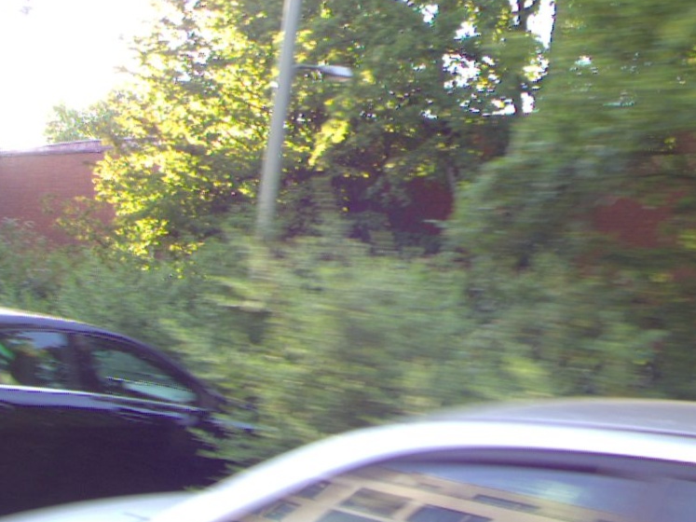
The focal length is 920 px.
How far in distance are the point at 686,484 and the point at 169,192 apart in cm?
2494

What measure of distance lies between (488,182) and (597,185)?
3.31ft

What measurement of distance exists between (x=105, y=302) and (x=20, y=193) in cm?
3405

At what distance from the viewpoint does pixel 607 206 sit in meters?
5.70

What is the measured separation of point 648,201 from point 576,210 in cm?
225

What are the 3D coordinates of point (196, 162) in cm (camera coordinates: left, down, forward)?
(364, -222, 2272)

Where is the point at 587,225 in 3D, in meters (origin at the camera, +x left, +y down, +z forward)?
(-1.58, -0.21, 6.12)

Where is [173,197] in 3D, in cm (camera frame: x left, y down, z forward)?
(420, -142, 2278)

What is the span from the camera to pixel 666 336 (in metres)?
6.48

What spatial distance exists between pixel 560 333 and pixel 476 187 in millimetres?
1621

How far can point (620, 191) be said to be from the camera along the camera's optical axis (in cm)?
564

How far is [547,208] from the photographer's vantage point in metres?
6.40

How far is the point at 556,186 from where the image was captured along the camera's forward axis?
20.5 feet

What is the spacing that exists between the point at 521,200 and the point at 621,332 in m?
1.33

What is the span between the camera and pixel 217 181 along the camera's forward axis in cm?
2172

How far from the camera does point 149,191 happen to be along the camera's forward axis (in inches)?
930

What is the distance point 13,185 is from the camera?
42.0 m

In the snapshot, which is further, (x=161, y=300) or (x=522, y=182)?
(x=161, y=300)

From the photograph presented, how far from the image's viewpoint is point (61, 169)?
40.1 meters
